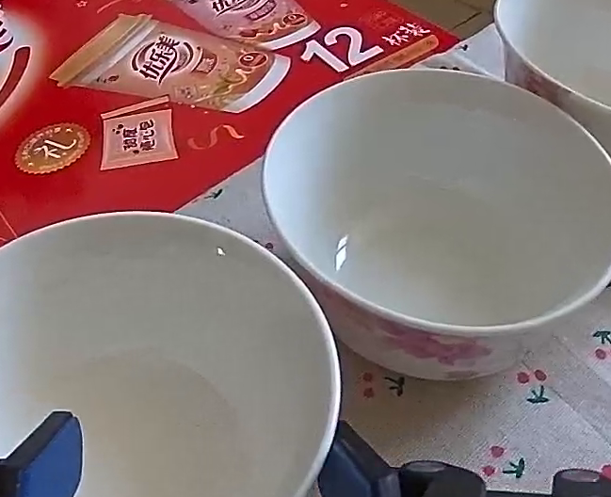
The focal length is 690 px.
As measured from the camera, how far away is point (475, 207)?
237 millimetres

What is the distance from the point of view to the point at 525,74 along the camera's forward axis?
0.23 metres

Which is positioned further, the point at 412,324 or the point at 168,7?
the point at 168,7

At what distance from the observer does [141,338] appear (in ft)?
0.56

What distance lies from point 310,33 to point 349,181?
19.1 cm

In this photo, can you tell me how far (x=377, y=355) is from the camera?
19.5 centimetres

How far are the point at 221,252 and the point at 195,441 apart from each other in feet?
0.15

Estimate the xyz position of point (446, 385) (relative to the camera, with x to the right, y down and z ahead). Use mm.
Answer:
(44, 42, 212)

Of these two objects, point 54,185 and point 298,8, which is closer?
point 54,185

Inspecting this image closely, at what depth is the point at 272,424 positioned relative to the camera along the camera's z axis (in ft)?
0.50

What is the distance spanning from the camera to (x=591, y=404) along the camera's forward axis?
20.5 cm

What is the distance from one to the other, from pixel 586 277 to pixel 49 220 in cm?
22.5

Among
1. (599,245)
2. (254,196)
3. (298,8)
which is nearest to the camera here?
(599,245)

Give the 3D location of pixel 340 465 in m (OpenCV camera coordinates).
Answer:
(0.007, 0.039, 0.123)

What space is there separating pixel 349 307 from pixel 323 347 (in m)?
0.02

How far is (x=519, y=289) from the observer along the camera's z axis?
22.4 cm

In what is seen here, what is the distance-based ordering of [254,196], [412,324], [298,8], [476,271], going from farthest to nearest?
[298,8] → [254,196] → [476,271] → [412,324]

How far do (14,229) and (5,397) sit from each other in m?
0.16

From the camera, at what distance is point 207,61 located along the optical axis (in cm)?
37.9

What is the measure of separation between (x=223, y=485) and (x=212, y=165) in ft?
0.63

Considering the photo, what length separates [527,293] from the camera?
0.720 feet

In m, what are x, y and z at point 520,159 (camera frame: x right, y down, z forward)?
(0.072, -0.030, 0.226)

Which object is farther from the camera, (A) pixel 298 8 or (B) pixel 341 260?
(A) pixel 298 8
